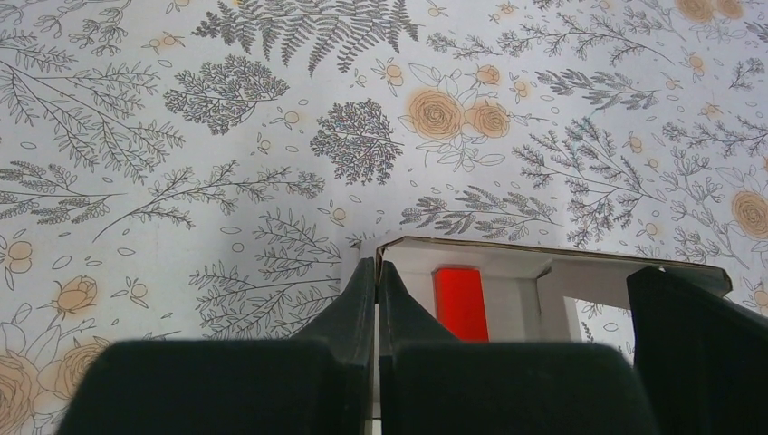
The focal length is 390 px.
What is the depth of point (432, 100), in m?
0.277
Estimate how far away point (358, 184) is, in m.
0.249
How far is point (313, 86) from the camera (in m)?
0.263
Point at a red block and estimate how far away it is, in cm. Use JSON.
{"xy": [460, 302], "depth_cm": 22.8}
